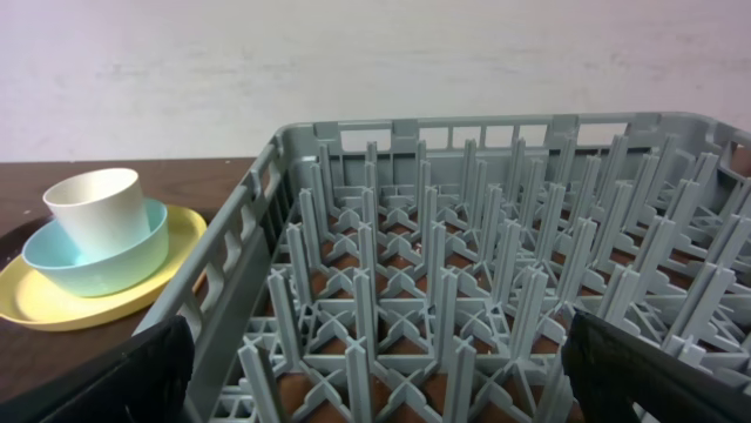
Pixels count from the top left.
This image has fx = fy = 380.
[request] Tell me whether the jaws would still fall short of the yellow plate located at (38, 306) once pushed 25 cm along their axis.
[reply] no
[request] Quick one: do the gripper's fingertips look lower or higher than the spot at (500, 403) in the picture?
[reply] In the picture, the gripper's fingertips appear higher than the spot at (500, 403).
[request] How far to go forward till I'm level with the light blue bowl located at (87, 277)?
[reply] 20.1 cm in the pointing direction.
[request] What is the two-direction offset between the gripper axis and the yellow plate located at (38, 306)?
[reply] It's 30.0 cm left and 14.7 cm down.
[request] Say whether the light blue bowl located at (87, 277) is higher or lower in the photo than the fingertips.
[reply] In the photo, the light blue bowl located at (87, 277) appears higher than the fingertips.
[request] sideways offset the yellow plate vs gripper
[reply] Looks like 30.0 cm left.
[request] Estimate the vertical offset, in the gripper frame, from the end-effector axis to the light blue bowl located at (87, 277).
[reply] Move 12.0 cm down.
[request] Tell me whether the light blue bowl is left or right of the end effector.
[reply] Confirmed: left.
